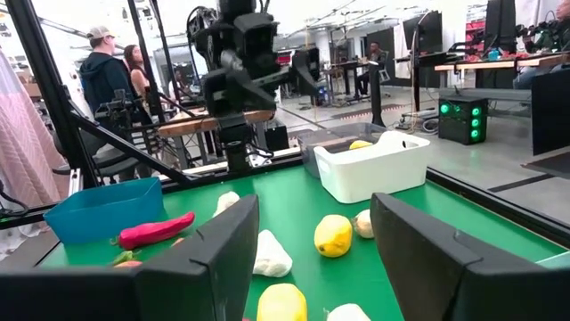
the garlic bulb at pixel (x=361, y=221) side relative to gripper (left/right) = Right.
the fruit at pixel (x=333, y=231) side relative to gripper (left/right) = Right.
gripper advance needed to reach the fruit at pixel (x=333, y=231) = 230 mm.
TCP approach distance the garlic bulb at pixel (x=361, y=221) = 263 mm.
